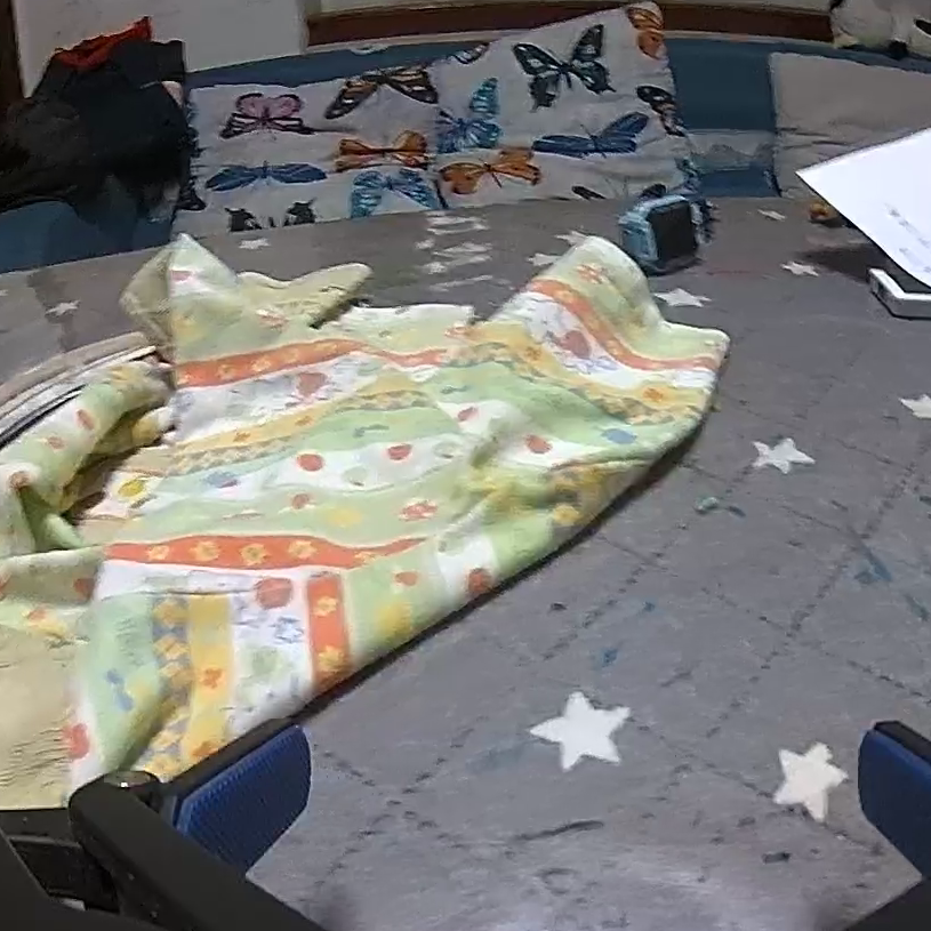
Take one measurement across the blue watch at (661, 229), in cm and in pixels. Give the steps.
Physical span ≈ 4.7 cm
Opposite edges: (655, 195), (669, 271)
Apparent span = √((669 - 655)² + (271 - 195)²) = 77 px
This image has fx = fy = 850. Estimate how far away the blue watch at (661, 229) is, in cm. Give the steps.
Depth = focal length × physical span / apparent span = 850 × 4.7 / 77 = 51.9 cm
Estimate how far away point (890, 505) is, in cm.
29.8
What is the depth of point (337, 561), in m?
0.249
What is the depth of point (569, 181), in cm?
182.7
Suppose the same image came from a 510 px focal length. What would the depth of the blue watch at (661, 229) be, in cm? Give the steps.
Depth = focal length × physical span / apparent span = 510 × 4.7 / 77 = 31.1 cm
